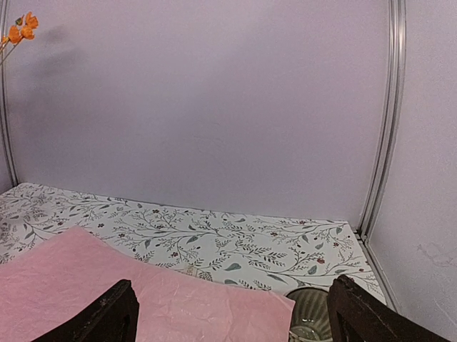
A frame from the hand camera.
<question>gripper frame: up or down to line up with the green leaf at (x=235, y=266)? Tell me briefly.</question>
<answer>Shift down.</answer>
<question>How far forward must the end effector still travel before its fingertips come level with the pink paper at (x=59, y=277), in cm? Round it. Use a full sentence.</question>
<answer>The axial distance from the jaws to the pink paper is 16 cm.</answer>
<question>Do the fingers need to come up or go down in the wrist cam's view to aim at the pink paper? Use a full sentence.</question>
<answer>Judging by the wrist camera, the tool tip reaches alignment with the pink paper by moving down.</answer>
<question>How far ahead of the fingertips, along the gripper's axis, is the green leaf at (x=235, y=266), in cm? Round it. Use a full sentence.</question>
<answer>Counting only the direction the gripper points, the green leaf at (x=235, y=266) is ahead of the jaw tips by 24 cm.</answer>
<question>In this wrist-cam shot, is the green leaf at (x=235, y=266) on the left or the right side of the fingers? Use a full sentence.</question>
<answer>Relative to the gripper, the green leaf at (x=235, y=266) is on the right.</answer>
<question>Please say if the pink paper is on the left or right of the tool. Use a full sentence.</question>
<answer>To grasp the pink paper, the jaws have to slide left.</answer>
